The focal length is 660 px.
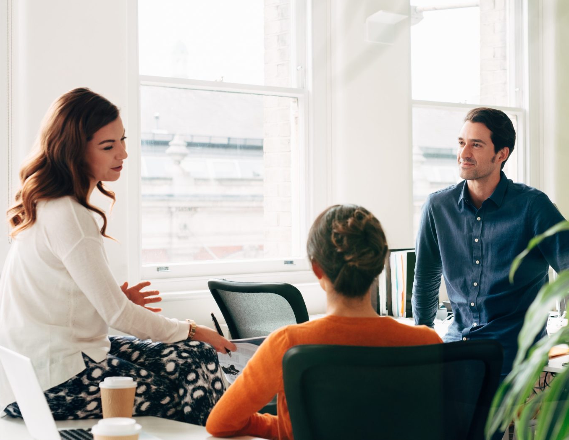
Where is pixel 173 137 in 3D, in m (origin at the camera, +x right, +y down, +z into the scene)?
(-0.54, -0.40, 3.17)

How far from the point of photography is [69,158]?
1.72 metres

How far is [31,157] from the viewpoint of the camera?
1.74 metres

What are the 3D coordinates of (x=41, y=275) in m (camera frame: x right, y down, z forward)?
(-0.60, 0.14, 1.65)

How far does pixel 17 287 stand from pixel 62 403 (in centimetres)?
31

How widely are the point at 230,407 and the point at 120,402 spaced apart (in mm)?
254

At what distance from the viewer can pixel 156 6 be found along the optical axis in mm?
3111

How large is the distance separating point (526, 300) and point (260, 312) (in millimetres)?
868

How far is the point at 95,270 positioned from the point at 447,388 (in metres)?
0.93

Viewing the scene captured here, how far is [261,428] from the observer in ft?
4.35

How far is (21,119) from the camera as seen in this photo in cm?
261

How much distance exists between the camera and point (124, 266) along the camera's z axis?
2828 mm

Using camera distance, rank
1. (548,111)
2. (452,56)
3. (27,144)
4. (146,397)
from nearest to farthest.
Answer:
1. (548,111)
2. (146,397)
3. (27,144)
4. (452,56)

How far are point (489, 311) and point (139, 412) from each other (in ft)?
3.62

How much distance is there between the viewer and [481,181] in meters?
2.15

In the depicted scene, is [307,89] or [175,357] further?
[307,89]

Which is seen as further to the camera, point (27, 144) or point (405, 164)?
point (405, 164)

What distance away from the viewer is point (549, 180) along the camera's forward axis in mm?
1363

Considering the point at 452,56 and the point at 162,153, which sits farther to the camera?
the point at 452,56

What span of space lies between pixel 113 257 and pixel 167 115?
0.77 m

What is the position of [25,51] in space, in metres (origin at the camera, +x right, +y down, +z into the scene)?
(-1.02, -0.66, 2.60)

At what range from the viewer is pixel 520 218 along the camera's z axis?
6.60 ft

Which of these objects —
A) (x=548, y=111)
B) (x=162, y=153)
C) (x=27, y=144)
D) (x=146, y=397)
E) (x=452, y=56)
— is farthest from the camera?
(x=452, y=56)
